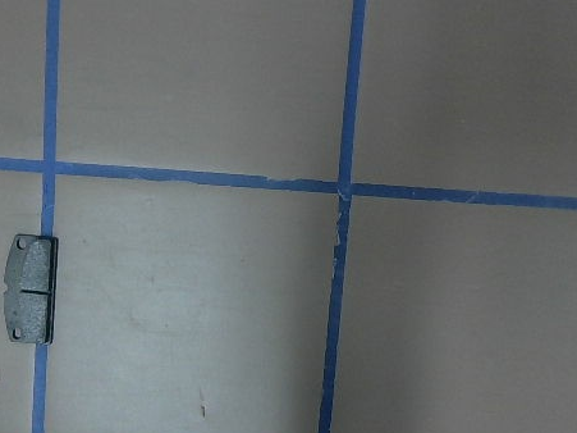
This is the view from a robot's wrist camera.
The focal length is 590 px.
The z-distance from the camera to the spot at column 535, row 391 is 20 inches.
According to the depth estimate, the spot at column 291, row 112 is 19 inches from the camera.
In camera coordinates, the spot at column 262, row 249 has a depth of 19 inches.
